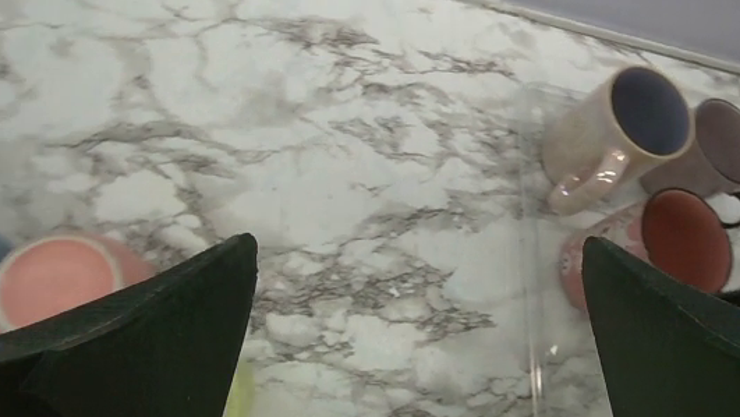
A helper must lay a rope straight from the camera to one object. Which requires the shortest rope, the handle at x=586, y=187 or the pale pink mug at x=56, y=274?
The pale pink mug
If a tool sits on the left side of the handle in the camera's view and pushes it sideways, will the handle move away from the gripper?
Yes
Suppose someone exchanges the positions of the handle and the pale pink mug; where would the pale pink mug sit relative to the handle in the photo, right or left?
Right
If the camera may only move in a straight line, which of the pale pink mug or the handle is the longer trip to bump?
The handle
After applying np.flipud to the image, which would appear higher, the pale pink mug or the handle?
The pale pink mug
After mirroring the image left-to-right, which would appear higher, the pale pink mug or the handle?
The handle
